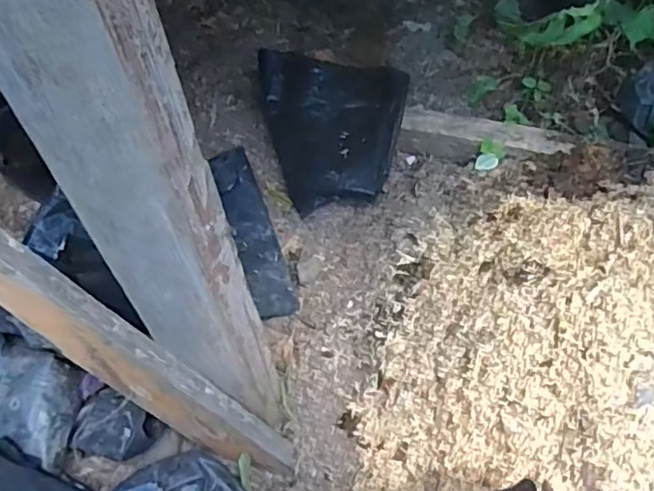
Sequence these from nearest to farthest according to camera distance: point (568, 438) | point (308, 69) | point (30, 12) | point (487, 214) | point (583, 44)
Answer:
point (30, 12) < point (568, 438) < point (487, 214) < point (308, 69) < point (583, 44)

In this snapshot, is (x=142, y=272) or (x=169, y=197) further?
(x=142, y=272)

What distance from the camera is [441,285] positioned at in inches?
26.16

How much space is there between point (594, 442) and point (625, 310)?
0.387 ft

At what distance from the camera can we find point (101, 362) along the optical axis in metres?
0.559

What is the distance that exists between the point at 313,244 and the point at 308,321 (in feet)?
0.387

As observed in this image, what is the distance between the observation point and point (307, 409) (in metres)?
0.639

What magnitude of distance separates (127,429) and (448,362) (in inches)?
13.89

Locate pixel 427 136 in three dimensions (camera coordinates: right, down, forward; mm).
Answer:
(149, -161, 854)

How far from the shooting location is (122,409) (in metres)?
0.674

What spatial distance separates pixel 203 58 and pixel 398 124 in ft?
1.244

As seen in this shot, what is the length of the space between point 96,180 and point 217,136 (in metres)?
0.483

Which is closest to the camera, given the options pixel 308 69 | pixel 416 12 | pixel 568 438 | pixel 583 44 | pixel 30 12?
pixel 30 12

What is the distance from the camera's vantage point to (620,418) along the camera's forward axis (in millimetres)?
482

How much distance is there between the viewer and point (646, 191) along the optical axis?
0.741m

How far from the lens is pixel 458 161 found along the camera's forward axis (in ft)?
2.796

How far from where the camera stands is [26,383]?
626mm

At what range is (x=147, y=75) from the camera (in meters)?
0.326

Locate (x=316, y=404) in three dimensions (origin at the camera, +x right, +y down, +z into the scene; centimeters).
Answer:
(-1.1, 17.2, 63.4)

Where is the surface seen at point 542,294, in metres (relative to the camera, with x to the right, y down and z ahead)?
(0.211, 0.048, 0.557)

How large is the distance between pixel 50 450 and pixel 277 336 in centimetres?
27.0

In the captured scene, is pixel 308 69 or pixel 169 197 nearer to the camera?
pixel 169 197

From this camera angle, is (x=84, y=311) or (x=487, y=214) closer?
(x=84, y=311)
